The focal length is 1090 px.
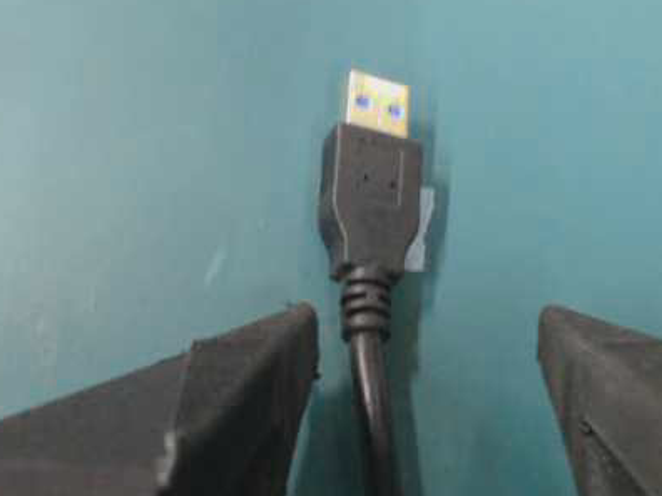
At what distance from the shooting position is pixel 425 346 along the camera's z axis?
157 mm

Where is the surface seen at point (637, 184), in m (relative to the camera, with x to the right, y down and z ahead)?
(0.050, -0.010, 0.176)

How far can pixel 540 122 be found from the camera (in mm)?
180

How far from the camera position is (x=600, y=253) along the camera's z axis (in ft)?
0.552

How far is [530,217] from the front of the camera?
17.0 centimetres

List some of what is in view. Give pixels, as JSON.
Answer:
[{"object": "long thin black wire", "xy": [373, 374]}]

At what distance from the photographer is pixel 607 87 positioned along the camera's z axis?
0.186 metres

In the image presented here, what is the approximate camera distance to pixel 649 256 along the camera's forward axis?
6.64 inches

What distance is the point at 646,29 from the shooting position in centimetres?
19.3

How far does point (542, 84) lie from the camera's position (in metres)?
0.184
